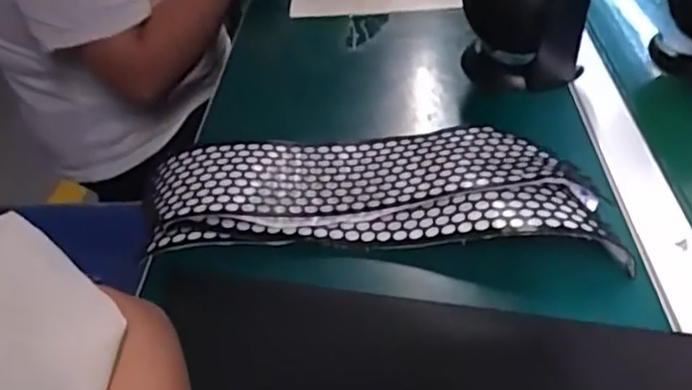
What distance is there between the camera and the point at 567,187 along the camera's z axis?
455mm

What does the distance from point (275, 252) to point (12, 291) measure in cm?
19.1

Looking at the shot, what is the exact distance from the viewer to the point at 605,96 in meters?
0.622

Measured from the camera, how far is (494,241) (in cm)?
42.3

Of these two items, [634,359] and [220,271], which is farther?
[220,271]

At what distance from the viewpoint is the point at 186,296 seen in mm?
469

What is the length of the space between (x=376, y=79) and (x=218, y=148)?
0.801 ft

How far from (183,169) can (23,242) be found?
0.653 ft

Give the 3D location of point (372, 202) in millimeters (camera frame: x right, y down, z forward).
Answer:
(19, 6, 462)

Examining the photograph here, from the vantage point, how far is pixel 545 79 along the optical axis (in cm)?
59.4

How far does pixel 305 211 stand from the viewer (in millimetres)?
461

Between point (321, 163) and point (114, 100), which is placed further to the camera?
point (114, 100)

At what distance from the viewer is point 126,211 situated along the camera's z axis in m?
0.768

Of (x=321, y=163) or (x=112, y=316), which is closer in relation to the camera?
(x=112, y=316)

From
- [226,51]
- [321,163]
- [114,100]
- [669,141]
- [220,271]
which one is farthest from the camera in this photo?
[226,51]

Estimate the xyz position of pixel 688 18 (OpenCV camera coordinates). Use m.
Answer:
(0.323, -0.166, 0.588)

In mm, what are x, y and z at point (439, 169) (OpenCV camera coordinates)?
(72, -19, 478)

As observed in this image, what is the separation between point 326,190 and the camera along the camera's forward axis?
477 mm

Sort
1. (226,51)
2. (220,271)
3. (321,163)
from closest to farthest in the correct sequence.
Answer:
1. (220,271)
2. (321,163)
3. (226,51)

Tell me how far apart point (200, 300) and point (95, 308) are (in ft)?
0.564

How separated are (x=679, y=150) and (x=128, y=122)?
67.1cm

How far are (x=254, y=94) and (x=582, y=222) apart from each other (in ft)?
2.162

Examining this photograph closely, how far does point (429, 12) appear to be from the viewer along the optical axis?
72.7 centimetres
